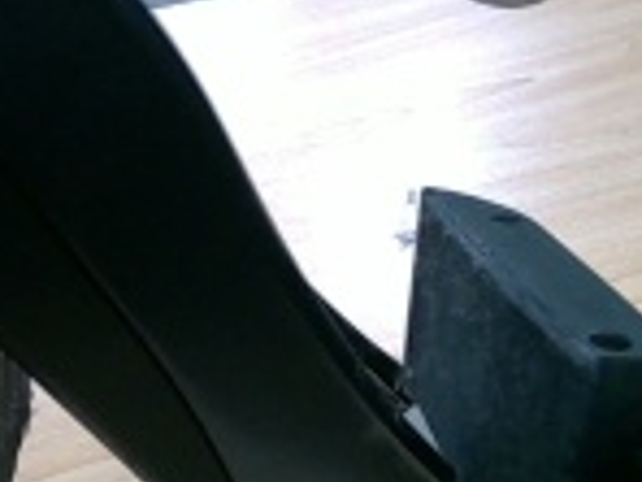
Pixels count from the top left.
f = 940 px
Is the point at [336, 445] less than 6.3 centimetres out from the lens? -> No
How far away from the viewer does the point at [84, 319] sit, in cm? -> 6.9
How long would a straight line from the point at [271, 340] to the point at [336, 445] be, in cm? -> 1.3
